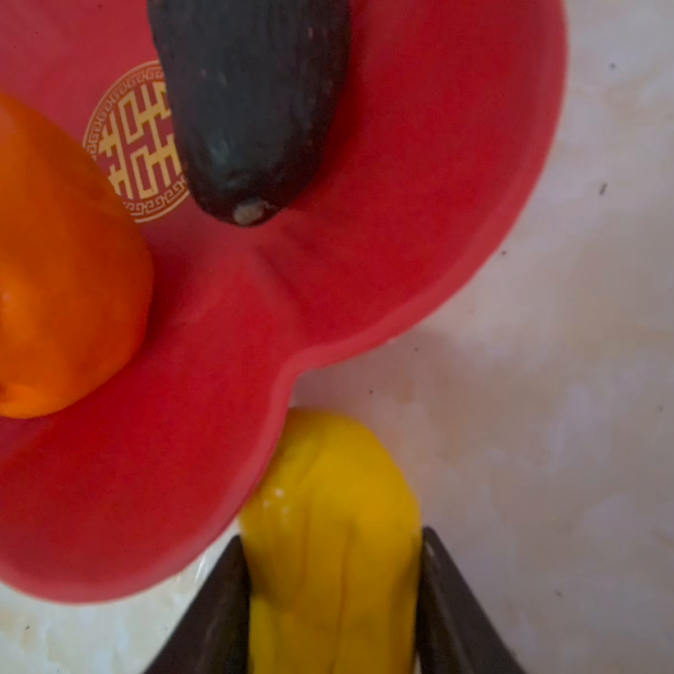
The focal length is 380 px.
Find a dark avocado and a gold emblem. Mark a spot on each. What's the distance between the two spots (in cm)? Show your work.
Dark avocado: pixel (254, 59), depth ≈ 8.2 cm
Gold emblem: pixel (131, 148), depth ≈ 14.2 cm
Difference in the image plane ≈ 5.9 cm
Depth difference = 14.2 - 8.2 = 6.0 cm
Total distance = √(difference in the image plane² + depth difference²) = √(5.9² + 6.0²) = 8.4 cm
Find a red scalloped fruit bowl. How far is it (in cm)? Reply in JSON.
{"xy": [82, 499], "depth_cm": 8.5}
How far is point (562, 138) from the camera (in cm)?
10.5
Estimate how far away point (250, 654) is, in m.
0.080
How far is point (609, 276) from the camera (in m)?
0.098
